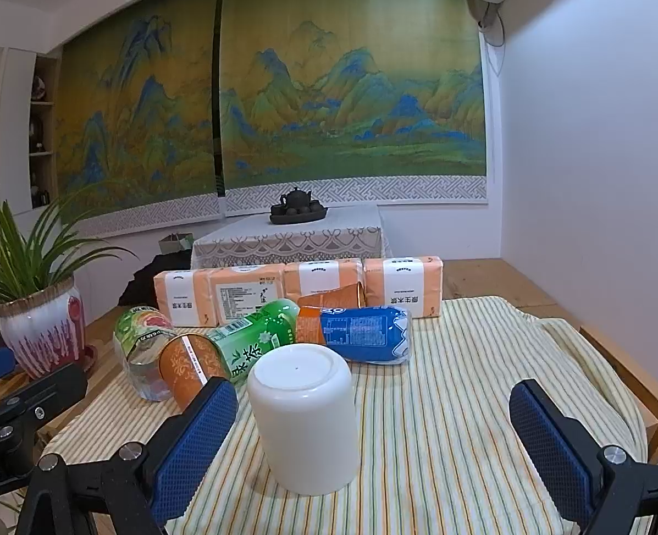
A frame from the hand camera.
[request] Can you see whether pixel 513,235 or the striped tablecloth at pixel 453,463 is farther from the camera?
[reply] Pixel 513,235
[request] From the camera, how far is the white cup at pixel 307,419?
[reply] 19.2 centimetres
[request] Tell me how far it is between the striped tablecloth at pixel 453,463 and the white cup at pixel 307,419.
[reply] 12.9 centimetres
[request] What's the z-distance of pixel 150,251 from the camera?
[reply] 199.5 centimetres
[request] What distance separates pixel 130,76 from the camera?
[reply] 168.2 centimetres
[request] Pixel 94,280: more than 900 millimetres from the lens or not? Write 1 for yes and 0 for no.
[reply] 1
